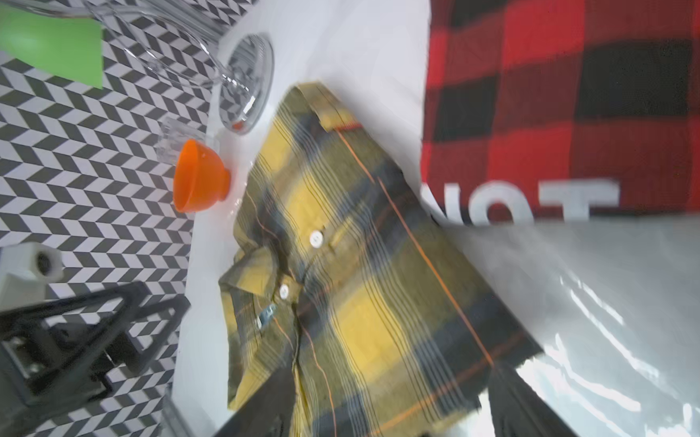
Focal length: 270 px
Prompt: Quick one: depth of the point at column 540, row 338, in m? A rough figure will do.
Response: 0.15 m

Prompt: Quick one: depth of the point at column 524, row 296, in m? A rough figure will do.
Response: 0.15 m

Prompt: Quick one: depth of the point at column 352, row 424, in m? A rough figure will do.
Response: 0.19 m

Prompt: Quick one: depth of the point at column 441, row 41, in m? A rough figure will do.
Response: 0.19 m

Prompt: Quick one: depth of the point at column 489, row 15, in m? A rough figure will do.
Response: 0.17 m

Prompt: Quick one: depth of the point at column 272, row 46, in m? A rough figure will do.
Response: 0.43 m

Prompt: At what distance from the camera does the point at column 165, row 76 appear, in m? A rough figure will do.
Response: 0.58 m

